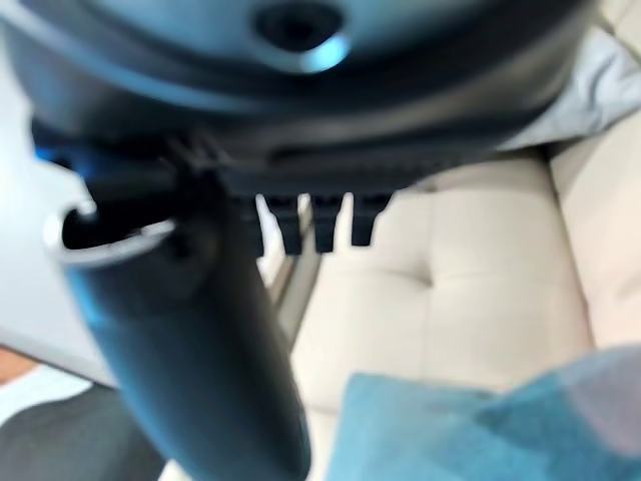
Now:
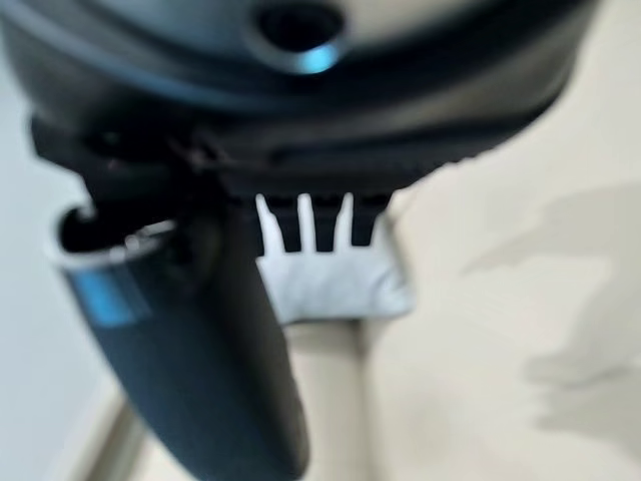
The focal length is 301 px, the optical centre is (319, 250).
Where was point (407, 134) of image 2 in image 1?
on the gripper
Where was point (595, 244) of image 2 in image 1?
out of view
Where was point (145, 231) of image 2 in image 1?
on the gripper
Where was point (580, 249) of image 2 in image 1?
out of view
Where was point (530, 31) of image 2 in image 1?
on the gripper
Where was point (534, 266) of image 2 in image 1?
out of view
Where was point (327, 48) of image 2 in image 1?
moved
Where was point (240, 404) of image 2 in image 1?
on the gripper
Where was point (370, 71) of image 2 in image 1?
on the gripper
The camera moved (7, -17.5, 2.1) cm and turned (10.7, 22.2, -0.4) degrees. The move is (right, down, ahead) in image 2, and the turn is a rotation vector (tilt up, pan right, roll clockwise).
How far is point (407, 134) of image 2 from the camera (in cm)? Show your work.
Match in image 1: it moves with the camera, so can't triangulate
Depth by eye ≈ 5.5 cm
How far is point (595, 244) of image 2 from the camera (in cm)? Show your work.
Match in image 1: out of view, so can't triangulate
Depth by eye ≈ 24.7 cm
